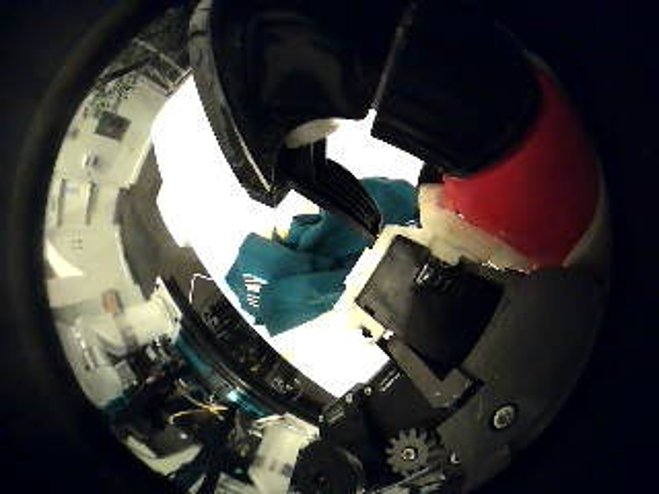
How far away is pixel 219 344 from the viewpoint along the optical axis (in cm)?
28.8

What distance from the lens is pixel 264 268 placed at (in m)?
0.23

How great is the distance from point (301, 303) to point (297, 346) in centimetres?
17.1

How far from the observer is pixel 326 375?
0.28 metres

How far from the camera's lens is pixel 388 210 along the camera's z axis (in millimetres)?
193

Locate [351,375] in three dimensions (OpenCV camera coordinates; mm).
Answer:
(50, 289, 271)

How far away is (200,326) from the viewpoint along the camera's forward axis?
11.14 inches

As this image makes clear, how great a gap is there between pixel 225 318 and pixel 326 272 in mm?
338

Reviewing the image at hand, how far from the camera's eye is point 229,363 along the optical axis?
0.877 ft

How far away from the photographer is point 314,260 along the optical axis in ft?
0.69

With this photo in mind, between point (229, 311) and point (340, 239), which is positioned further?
point (229, 311)

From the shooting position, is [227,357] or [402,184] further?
[227,357]

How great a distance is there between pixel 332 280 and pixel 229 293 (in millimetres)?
267

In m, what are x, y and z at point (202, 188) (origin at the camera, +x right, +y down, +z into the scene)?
(-0.327, -0.142, 0.324)

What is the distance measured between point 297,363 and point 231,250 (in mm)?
290

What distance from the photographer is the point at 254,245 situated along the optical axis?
0.770ft

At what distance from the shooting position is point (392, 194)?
19.5cm

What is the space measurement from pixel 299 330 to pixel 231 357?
0.21m

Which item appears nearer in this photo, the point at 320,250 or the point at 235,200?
the point at 320,250

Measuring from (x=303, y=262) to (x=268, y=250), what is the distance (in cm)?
6.0

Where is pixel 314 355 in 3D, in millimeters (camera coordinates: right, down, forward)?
(-30, 236, 283)
